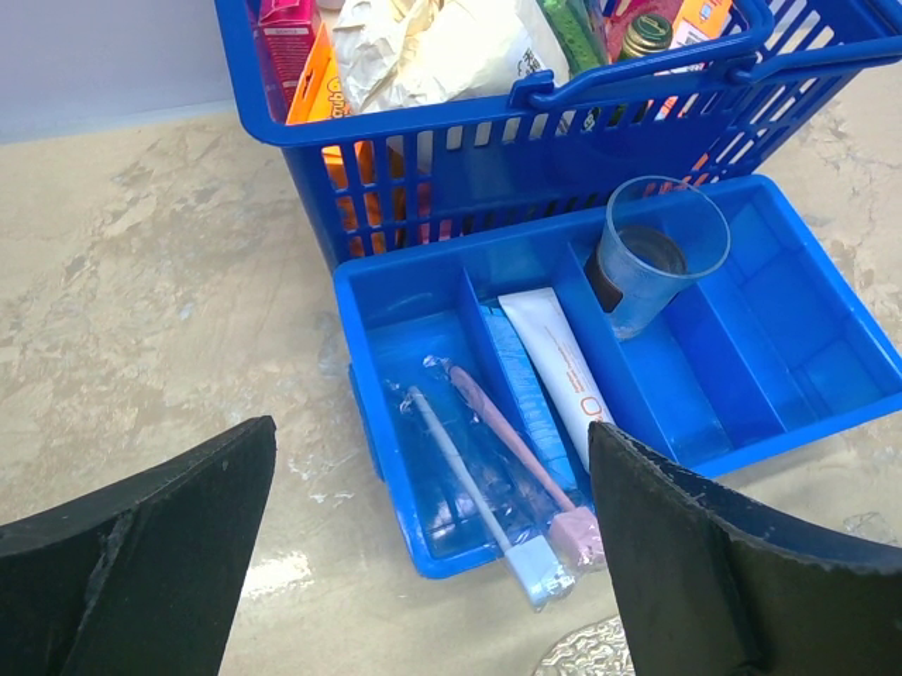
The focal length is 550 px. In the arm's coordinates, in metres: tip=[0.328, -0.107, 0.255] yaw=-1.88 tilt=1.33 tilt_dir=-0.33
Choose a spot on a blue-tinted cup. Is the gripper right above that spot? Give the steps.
Blue-tinted cup: pixel (656, 254)
Going straight down, the gripper lands at: (419, 530)
Error right in the image: about 0.163 m
Error up in the image: about 0.192 m
Image right, in the arm's axes = (cos(yaw), sin(yaw)) = (cos(-1.88), sin(-1.88)) = (-0.304, -0.953)
Image up, in the arm's axes = (-sin(yaw), cos(yaw)) = (0.953, -0.304)
Move = error right * image right + error up * image up = 0.163 * (-0.304, -0.953) + 0.192 * (0.953, -0.304) = (0.133, -0.214) m
Target = tip + move = (0.328, -0.107) + (0.133, -0.214) = (0.461, -0.321) m
Distance to move = sqrt(0.133^2 + (-0.214)^2) = 0.252 m
Lined up (within 0.02 m)? 0.252 >= 0.02, so no
